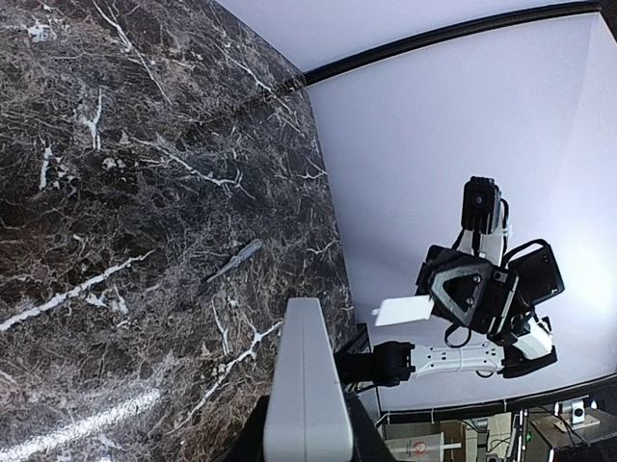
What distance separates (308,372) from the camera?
9.1cm

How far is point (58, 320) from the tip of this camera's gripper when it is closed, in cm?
22.2

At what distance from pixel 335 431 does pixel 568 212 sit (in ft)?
2.846

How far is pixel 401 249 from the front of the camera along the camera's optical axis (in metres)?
0.820

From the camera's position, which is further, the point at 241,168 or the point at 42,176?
the point at 241,168

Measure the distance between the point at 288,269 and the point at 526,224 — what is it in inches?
23.32

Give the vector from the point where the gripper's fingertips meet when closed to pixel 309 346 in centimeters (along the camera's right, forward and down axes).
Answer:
(0.1, 1.8, -1.5)

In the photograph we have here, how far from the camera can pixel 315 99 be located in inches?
36.80

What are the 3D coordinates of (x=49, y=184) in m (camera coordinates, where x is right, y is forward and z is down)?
(-0.208, 0.218, -0.040)

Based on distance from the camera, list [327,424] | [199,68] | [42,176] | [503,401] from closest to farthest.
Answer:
1. [327,424]
2. [42,176]
3. [199,68]
4. [503,401]

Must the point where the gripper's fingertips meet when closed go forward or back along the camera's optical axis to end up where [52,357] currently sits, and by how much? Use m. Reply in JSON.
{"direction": "forward", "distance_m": 0.099}

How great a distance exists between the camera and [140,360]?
10.47 inches

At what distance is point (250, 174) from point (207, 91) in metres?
0.144

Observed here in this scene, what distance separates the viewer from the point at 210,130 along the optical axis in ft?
1.427

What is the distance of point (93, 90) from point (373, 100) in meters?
0.754

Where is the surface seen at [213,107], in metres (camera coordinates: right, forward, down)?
(-0.127, 0.450, -0.183)

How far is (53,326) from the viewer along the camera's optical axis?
0.200 meters

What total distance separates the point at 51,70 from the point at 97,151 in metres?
0.096

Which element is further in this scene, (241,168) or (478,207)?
(241,168)

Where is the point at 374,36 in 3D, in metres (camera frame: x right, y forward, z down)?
(0.199, 0.765, -0.526)

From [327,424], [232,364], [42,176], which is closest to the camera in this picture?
[327,424]

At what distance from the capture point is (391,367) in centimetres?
58.0

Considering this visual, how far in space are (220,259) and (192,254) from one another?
50mm

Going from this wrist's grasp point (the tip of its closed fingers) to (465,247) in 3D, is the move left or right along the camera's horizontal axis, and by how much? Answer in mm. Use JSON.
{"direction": "right", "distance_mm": 167}

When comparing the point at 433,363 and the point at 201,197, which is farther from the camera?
the point at 433,363

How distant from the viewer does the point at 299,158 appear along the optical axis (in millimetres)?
694

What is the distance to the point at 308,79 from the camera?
0.920 metres
